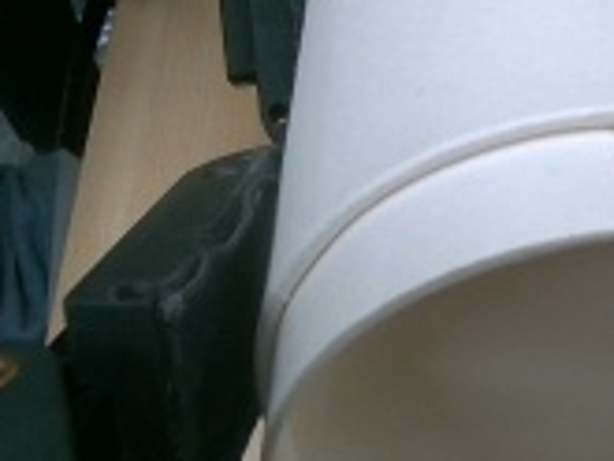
How much distance separates the camera from the cup at (545, 83)? (Unit: m) Tell me briefly.
=> 0.062m.
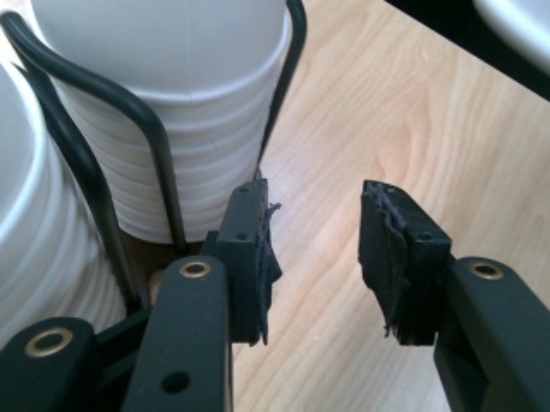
How much distance separates the camera from the spot at (270, 356)? (Unit: m) Tell me briefly.
=> 0.202m.
